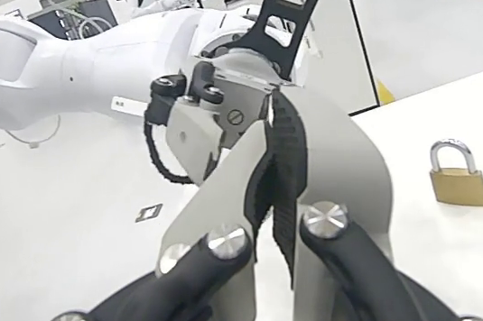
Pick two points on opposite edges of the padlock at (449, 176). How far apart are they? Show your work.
Real span ~ 4.1 cm
Opposite edges: (431, 181), (477, 169)
Span in pixels = sqrt((477 - 431)**2 + (181 - 169)**2) = 48 px
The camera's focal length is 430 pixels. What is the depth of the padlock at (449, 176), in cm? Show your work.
Depth = focal length * real span / span in pixels = 430 * 4.1 / 48 = 36.7 cm
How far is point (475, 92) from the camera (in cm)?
58.7
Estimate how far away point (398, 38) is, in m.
3.96
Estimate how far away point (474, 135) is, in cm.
48.7
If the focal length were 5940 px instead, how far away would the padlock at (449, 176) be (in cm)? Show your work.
Depth = focal length * real span / span in pixels = 5940 * 4.1 / 48 = 507.4 cm
